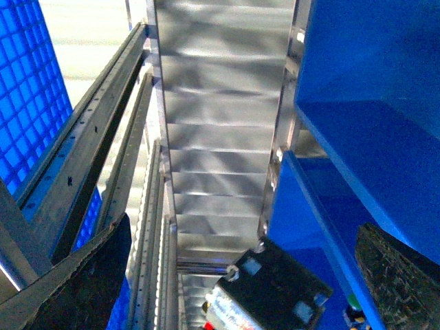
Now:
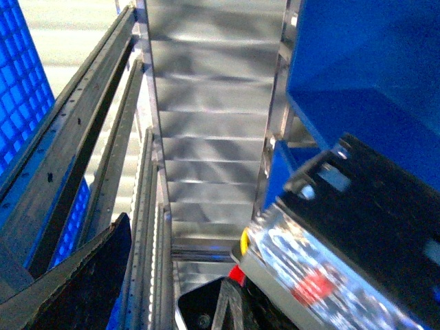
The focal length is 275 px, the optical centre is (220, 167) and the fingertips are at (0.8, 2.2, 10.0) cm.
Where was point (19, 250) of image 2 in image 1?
[42, 248]
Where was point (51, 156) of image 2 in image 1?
[71, 161]
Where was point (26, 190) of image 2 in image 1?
[49, 191]
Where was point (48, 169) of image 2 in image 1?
[68, 173]
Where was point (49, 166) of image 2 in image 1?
[69, 170]
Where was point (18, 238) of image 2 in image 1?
[40, 238]
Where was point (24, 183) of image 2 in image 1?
[47, 186]
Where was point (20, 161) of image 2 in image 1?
[43, 165]
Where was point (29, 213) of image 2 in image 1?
[50, 214]
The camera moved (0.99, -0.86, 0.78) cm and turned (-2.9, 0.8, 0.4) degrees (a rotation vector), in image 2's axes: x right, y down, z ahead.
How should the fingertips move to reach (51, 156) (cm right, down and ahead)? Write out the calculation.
Match in image 1: (71, 161)
Lens distortion: small
With the camera's turn undone = (71, 161) rotated by (2.9, -0.8, -0.4) degrees = (66, 148)
Parallax in x = 66 - 51 = 15 px
Pixels from centre = 66 - 220 = -154 px
Depth = (focal length * move right - pixels from centre * move ahead) / parallax = (275 * 0.99 - (-154) * 0.78) / 15 = (272.25 - (-120.12)) / 15 = 392.37 / 15 = 26.2 cm
Right of the camera: about -16.3 cm
Down from the camera: about -1.1 cm
From the fingertips = (right, down, depth) - fingertips = (-16.3, -1.1, 26.2) - (0.8, 2.2, 10.0) = (-17.1, -3.3, 16.2) cm
Would closing now pinch that exact spot? no
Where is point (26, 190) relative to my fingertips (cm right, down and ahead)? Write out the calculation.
Match in image 1: (49, 191)
Lens distortion: small
With the camera's turn undone = (49, 191) rotated by (2.9, -0.8, -0.4) degrees = (44, 178)
Parallax in x = 44 - 26 = 18 px
Pixels from centre = 44 - 220 = -176 px
Depth = (focal length * move right - pixels from centre * move ahead) / parallax = (275 * 0.99 - (-176) * 0.78) / 18 = (272.25 - (-137.28)) / 18 = 409.53 / 18 = 22.8 cm
Right of the camera: about -16.3 cm
Down from the camera: about 1.9 cm
From the fingertips = (right, down, depth) - fingertips = (-16.3, 1.9, 22.8) - (0.8, 2.2, 10.0) = (-17.1, -0.3, 12.8) cm
Would closing now pinch that exact spot? no
